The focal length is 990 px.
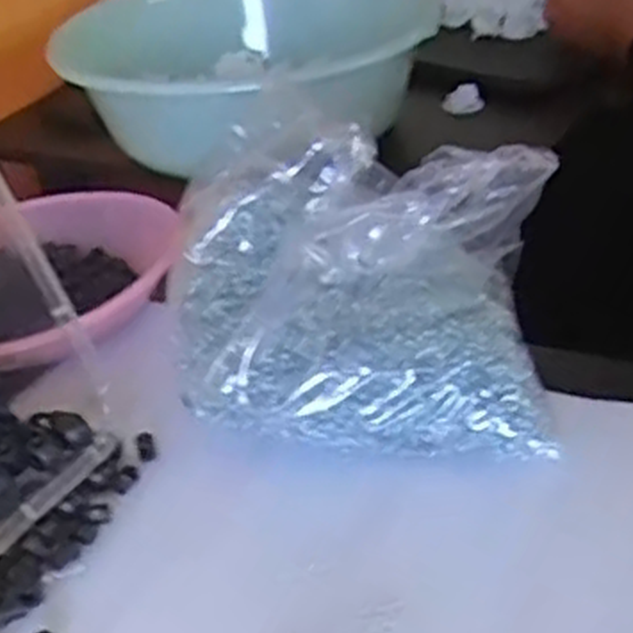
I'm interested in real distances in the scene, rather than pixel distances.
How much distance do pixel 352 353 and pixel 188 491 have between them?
0.325 feet

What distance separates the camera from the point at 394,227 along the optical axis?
0.457 meters

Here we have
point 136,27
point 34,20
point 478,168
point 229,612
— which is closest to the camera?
point 229,612

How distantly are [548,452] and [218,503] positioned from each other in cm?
15.1

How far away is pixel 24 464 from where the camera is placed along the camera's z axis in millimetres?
456

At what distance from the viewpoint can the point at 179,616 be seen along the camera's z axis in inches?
15.42

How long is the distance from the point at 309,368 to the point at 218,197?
5.00 inches

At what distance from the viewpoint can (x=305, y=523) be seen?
433 millimetres

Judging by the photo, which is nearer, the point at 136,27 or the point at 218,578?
the point at 218,578

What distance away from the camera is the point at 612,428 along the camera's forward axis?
1.511 ft

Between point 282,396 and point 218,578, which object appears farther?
point 282,396

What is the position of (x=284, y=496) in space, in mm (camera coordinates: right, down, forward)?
(-15, 82, 444)

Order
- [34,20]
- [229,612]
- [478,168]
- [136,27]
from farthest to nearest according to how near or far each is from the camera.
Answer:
[34,20]
[136,27]
[478,168]
[229,612]

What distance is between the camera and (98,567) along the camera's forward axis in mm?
424

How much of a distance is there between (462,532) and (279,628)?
90 millimetres

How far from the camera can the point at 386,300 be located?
479 millimetres

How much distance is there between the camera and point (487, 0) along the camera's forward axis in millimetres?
924

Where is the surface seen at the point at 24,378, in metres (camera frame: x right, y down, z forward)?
(-0.148, 0.032, 0.503)

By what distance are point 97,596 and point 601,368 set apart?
0.961 ft

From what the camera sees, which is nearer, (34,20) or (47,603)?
(47,603)

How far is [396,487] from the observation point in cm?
44.6

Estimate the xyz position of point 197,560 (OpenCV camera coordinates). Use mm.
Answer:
(-51, 104, 418)

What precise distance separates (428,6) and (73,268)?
41.2 centimetres
